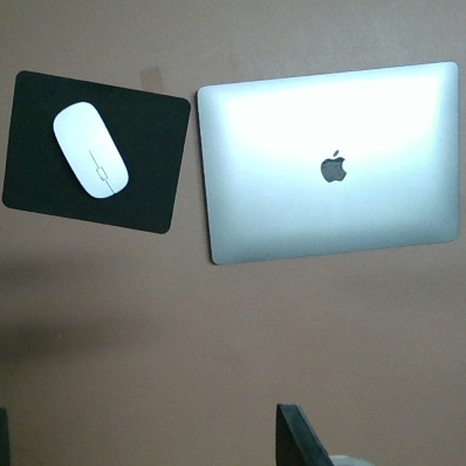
Query: Shift the hand to face the silver-grey laptop: how much over and up or down in millimeters?
Result: right 191 mm, then up 126 mm
